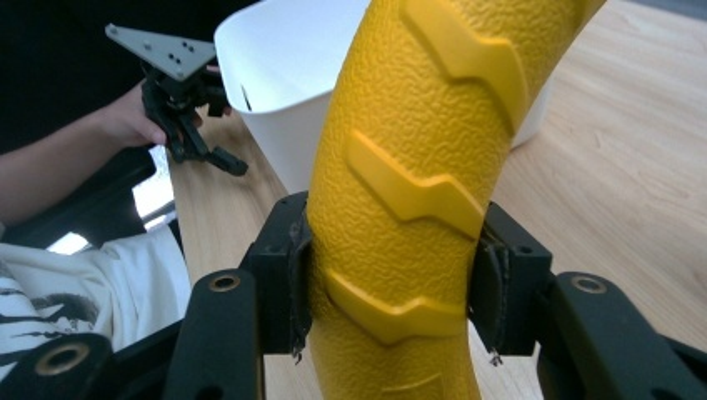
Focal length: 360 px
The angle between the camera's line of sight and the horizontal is 48°.
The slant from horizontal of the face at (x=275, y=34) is 85°.
